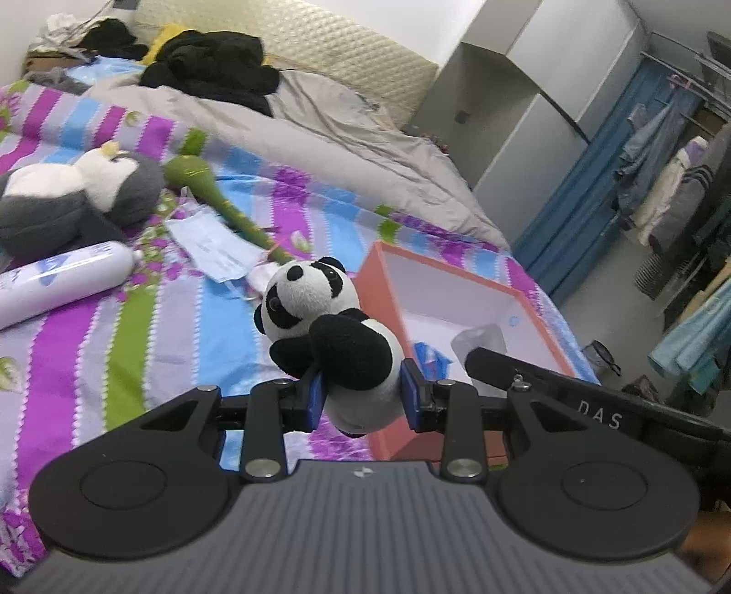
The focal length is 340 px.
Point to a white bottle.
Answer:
(60,283)

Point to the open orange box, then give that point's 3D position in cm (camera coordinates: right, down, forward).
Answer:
[381, 292], at (2.2, 0.6, 45.3)

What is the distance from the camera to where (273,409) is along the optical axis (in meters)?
0.085

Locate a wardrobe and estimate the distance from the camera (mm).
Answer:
(516,128), 1801 mm

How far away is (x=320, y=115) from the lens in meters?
1.034

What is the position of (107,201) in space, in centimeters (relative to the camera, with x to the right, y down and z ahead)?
(-35.5, -12.0, 36.3)

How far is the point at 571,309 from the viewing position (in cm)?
224.8

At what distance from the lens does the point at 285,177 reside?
2.330ft

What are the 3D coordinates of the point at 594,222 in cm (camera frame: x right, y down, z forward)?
(160.3, -45.5, 197.1)

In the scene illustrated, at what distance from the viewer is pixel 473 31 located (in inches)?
64.50

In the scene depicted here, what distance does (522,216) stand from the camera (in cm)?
236.6

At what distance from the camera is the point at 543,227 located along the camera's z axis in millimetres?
2379

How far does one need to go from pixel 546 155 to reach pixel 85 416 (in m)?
2.557

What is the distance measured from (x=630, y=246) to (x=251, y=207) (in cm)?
242.5

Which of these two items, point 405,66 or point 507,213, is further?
point 507,213

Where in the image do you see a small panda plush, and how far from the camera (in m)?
[331,329], 0.134 m

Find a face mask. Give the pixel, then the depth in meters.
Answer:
(214, 246), 0.503 meters

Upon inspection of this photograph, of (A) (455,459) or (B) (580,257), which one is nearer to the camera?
(A) (455,459)

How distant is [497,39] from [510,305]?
1741 mm

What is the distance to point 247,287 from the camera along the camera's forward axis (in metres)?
0.483

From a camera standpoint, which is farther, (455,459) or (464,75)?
(464,75)

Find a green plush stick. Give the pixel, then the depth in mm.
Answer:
(214, 201), 566 mm

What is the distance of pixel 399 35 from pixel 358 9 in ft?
1.030
